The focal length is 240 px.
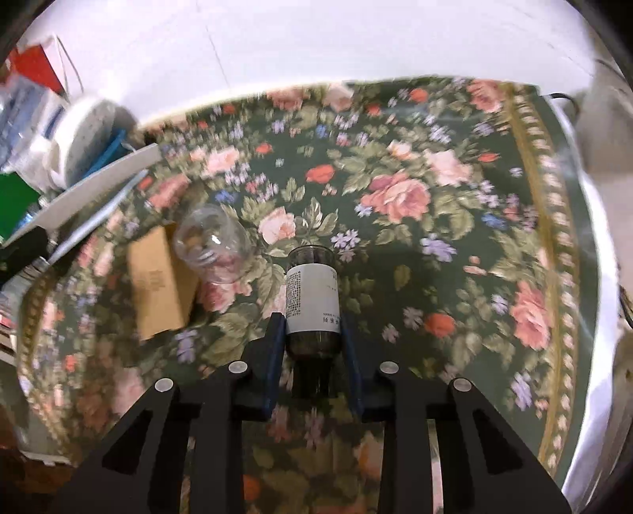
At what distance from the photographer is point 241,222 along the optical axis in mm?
203

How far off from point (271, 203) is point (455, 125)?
231 mm

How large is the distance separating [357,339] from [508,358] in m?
0.129

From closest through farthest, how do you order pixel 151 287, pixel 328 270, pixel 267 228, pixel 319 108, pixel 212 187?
pixel 328 270 → pixel 151 287 → pixel 267 228 → pixel 212 187 → pixel 319 108

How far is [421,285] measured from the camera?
155 millimetres

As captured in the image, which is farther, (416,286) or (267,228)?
(267,228)

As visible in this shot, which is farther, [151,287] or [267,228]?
[267,228]

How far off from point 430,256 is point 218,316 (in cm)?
16.3

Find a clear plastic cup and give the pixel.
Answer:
[214, 249]

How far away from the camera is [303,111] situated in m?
0.268

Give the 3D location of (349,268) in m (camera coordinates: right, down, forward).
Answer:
(0.026, 0.006, 0.169)

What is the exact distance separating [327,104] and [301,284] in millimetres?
250

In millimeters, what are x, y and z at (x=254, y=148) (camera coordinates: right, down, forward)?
(-68, -130, 254)

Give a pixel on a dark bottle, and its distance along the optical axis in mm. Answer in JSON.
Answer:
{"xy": [313, 301], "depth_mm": 107}

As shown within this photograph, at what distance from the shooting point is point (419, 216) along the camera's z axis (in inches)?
7.08

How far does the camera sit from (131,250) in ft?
0.473

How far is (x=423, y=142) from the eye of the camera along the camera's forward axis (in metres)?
0.221

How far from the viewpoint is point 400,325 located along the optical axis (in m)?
0.144

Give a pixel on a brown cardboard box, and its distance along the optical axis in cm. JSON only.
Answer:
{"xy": [158, 281], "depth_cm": 14.0}

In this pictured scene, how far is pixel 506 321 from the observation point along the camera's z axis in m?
0.129
